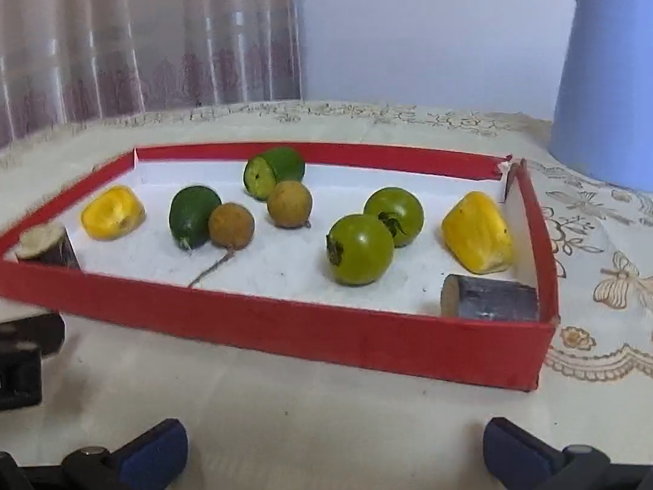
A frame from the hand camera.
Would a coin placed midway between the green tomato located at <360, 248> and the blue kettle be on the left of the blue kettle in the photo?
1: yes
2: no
1: yes

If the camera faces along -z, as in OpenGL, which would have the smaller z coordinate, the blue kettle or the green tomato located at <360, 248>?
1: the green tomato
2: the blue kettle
2: the blue kettle

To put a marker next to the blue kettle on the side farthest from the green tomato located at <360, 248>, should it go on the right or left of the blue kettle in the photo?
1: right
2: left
1: right

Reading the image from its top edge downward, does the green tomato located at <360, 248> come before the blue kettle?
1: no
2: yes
1: no

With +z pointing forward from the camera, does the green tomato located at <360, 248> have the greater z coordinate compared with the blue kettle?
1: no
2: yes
1: no

